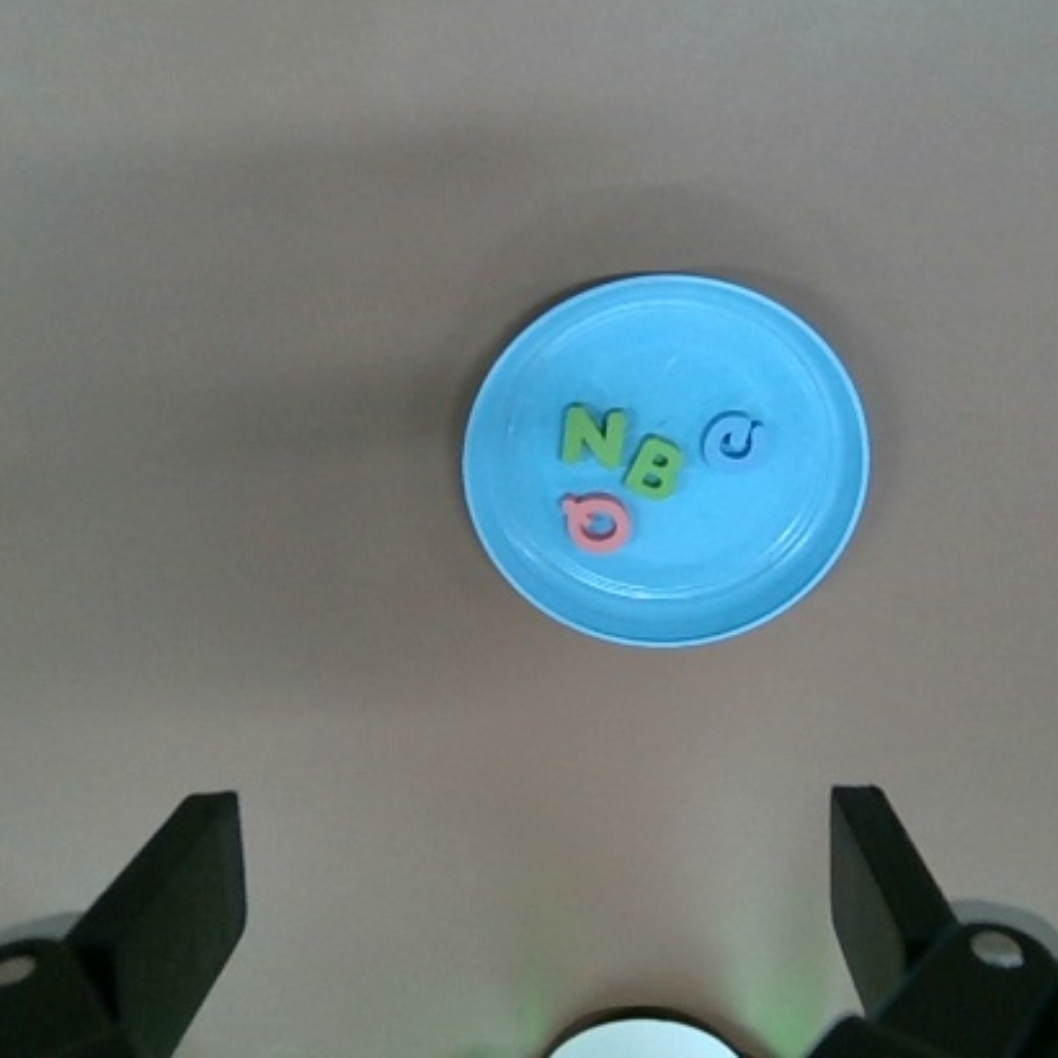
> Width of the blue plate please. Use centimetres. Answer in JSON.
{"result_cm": 20.0}
